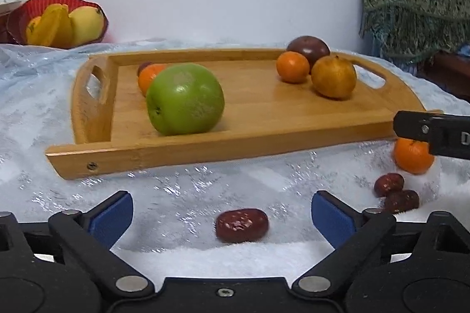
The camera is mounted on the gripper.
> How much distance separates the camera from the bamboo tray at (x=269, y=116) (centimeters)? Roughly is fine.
29 cm
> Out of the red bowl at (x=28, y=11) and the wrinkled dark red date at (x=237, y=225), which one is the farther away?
The red bowl
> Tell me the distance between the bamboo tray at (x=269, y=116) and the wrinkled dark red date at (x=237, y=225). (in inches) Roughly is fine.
6 in
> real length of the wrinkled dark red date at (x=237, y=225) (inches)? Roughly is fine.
1 in
